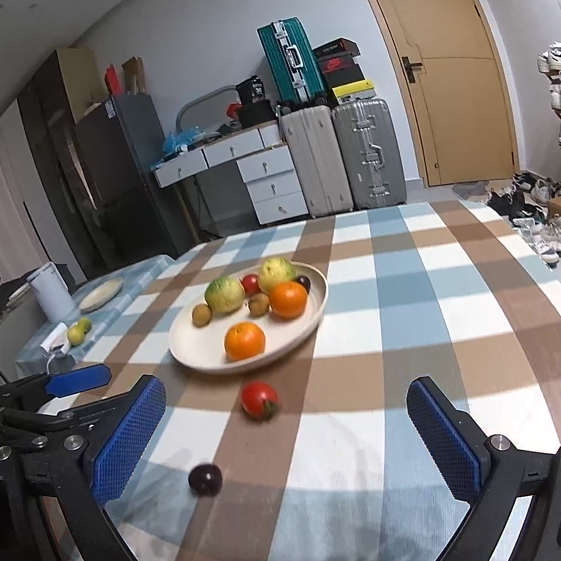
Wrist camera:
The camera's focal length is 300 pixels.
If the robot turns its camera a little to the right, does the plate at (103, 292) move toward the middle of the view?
No.
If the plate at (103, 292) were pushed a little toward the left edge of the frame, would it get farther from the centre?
Yes.
